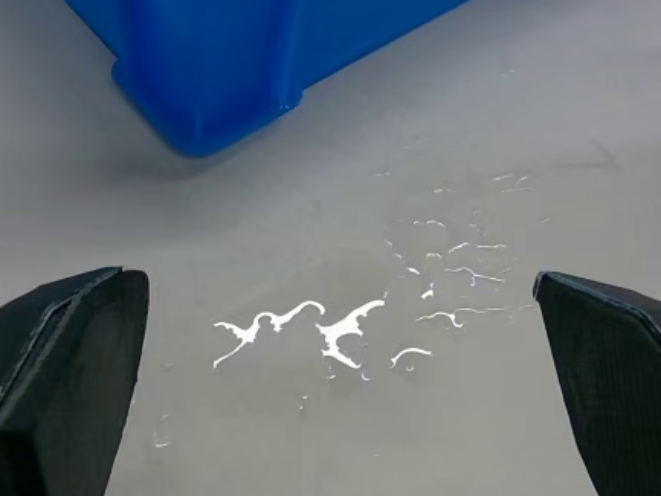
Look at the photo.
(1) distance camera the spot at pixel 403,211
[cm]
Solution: 21.3
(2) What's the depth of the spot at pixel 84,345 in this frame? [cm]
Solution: 7.0
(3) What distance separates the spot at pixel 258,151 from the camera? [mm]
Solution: 218
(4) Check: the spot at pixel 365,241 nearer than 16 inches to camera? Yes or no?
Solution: yes
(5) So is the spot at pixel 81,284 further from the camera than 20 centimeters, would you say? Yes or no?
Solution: no
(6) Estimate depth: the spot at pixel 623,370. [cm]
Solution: 7.3
